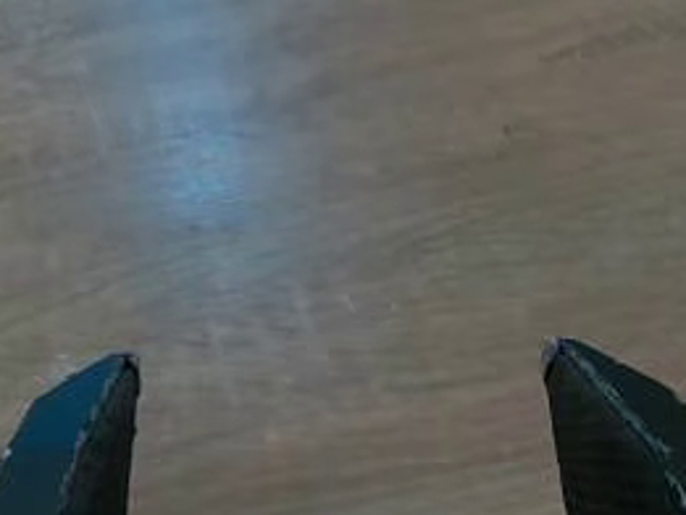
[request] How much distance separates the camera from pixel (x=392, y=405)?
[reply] Looks like 26.2 cm.
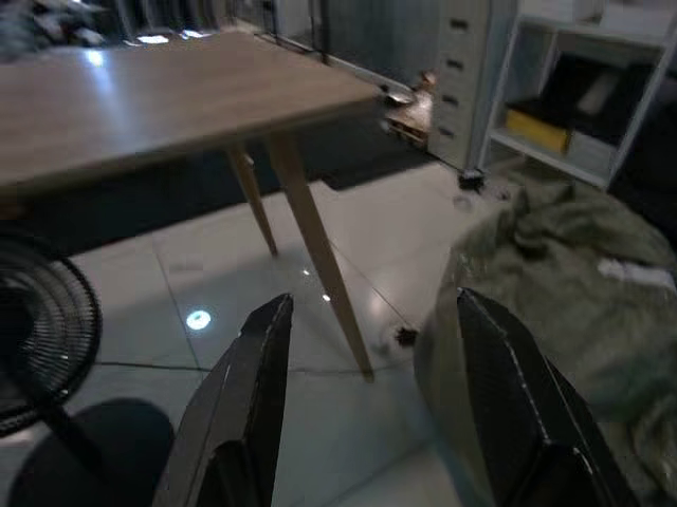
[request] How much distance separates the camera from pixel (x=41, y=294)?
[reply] Looks like 70.4 cm.
